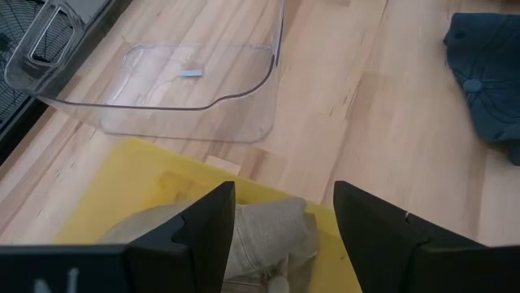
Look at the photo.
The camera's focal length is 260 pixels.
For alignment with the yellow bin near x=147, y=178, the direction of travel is left.
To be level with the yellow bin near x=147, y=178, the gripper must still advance 6.9 in.
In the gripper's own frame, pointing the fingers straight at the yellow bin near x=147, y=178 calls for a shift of 5.6 in left and 3.1 in down.
